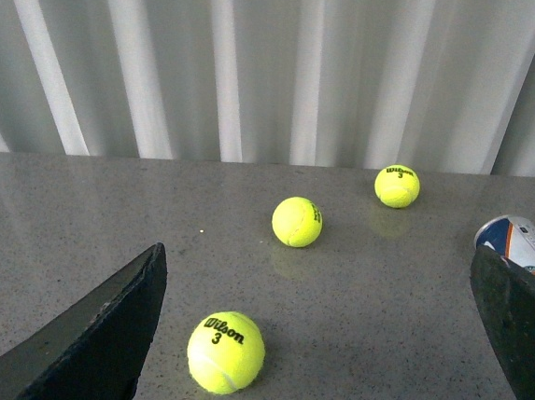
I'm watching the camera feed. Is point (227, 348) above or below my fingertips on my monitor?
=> below
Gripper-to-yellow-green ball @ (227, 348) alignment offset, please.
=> 5.4cm left, then 20.5cm down
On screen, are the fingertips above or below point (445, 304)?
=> above
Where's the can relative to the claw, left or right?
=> right
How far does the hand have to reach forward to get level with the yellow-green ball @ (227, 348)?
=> ~12.1cm
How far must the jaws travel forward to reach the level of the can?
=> ~23.9cm
